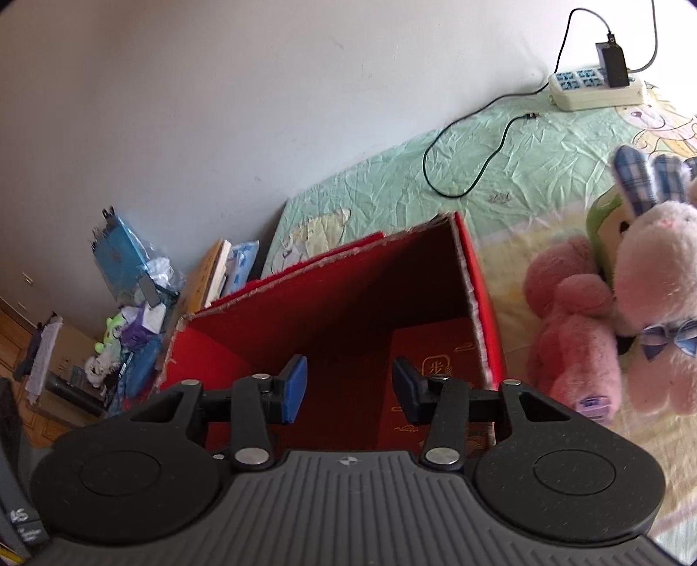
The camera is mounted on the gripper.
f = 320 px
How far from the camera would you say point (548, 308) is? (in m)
0.202 m.
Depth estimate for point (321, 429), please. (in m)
0.301 m.
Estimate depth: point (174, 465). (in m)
0.048 m.
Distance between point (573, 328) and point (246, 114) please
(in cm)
61.5 cm.
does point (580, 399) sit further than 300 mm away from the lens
No.
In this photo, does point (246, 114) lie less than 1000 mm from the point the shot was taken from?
Yes.
